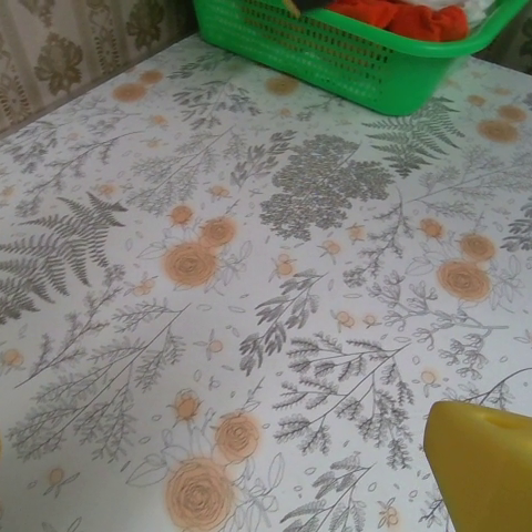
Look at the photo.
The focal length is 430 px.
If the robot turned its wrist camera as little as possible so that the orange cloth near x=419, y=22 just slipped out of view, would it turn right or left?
left
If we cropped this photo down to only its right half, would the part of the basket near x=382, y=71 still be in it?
yes
